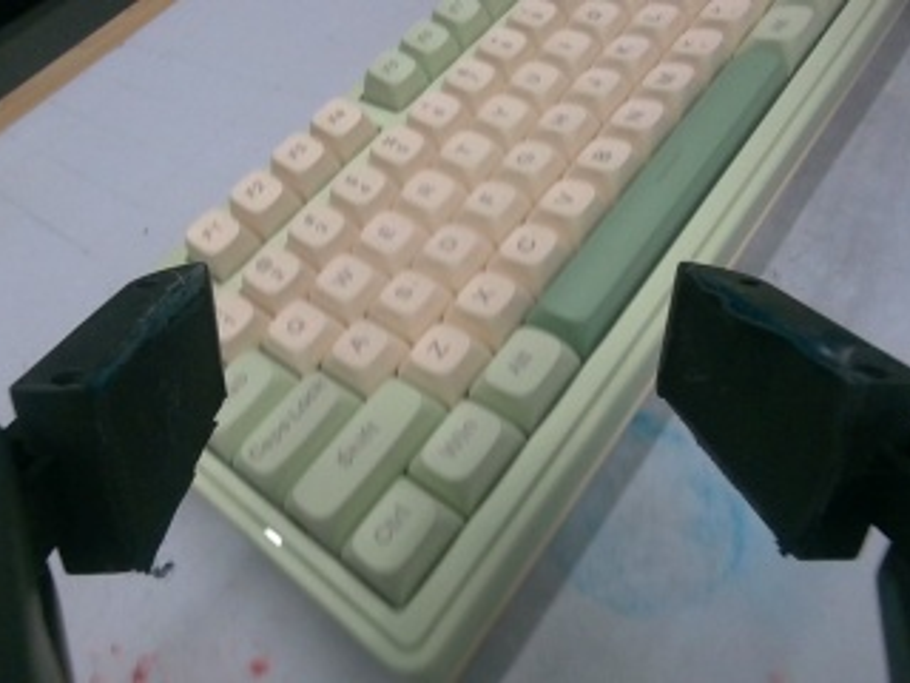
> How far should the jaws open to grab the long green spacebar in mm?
16 millimeters
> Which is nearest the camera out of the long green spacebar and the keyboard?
the long green spacebar
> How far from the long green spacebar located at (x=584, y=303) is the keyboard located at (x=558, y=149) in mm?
59 millimeters
